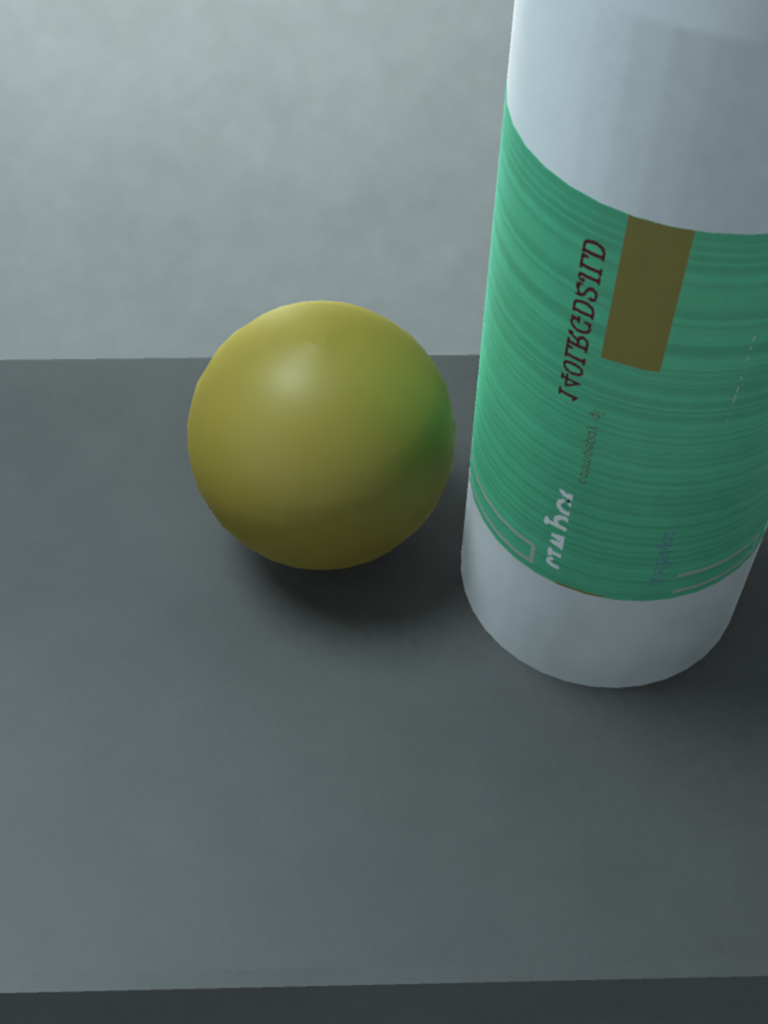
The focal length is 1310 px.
depth at the ball near (321, 435) (centimetres) ... 30.9
the spot at (556, 689) → the ball near (321, 435) length (centimetres) ... 9.2
the spot at (640, 711) distance from lens (centimetres) ... 33.5
depth of the spot at (113, 817) (centimetres) ... 31.5
farther from viewpoint the spot at (685, 436) vs the spot at (556, 689) ... spot at (556, 689)
the spot at (163, 949) camera depth (centimetres) ... 29.6
Euclidean distance the spot at (355, 469) to the spot at (113, 817) (centimetres) ... 10.2
